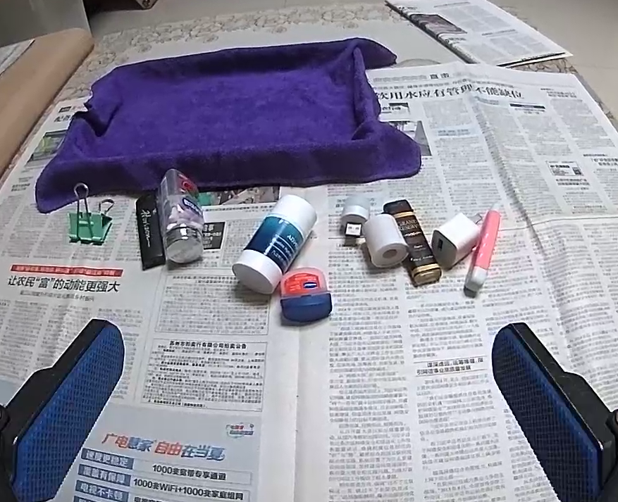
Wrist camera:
How much distance separates the camera from the spot at <234, 460>?
A) 25.1 centimetres B) 7.8 centimetres C) 14.0 centimetres D) 45.1 centimetres
A
What depth would a depth sensor at the camera report for the spot at <28, 93>?
A) 50.5 centimetres B) 23.8 centimetres
A
Pick the farther one: the folded newspaper seen at <476, 29> or the pink pen seen at <483, 251>.
A) the folded newspaper B) the pink pen
A
How far from the red label seen at <306, 296> is the pink pen seen at <483, 251>?
A) 42.7 centimetres B) 7.9 centimetres C) 13.9 centimetres D) 24.3 centimetres
C
Tell me the distance from the camera to the red label seen at <306, 296>.
A) 120.9 centimetres B) 29.9 centimetres C) 60.1 centimetres D) 14.8 centimetres
B
What's the range from the camera to the white roll seen at <384, 241>?
A) 67.7 centimetres B) 315.8 centimetres C) 146.2 centimetres D) 31.3 centimetres
D
How far is the white-and-blue bottle seen at <275, 248> from where the picture was taken?
A) 43.6 centimetres B) 31.1 centimetres C) 22.2 centimetres
B
How far into the scene is the spot at <558, 305>, counting from the camera?
A) 14.7 centimetres B) 58.7 centimetres C) 29.3 centimetres
C
